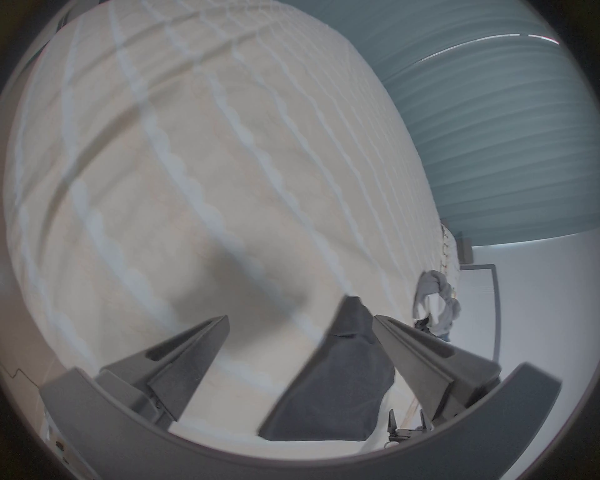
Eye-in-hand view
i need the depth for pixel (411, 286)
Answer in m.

approx. 0.393 m

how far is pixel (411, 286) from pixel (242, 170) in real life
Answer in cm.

approx. 49.0 cm

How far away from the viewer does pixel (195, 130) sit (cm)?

approx. 11.4 cm

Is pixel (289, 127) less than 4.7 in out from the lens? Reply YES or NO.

NO

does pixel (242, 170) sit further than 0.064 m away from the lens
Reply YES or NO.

YES

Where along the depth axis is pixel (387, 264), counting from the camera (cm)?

approx. 29.8 cm

